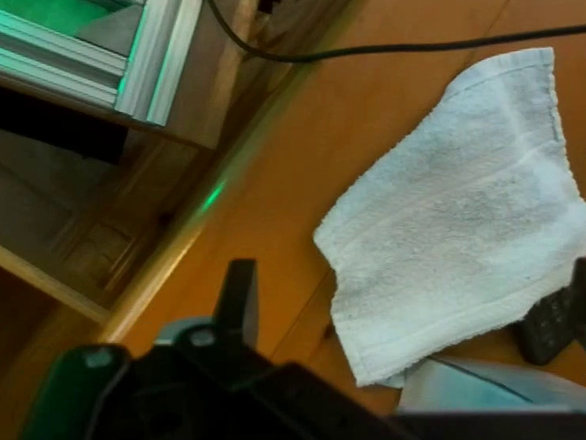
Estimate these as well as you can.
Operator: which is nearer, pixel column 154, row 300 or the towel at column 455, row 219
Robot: Pixel column 154, row 300
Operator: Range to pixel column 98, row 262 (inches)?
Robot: ~29.8 in
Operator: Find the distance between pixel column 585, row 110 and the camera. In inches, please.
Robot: ~17.5 in
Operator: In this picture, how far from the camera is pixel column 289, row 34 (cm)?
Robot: ~64.3 cm
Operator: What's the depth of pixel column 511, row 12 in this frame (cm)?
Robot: ~41.0 cm
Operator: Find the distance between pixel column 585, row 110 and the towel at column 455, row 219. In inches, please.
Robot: ~6.4 in
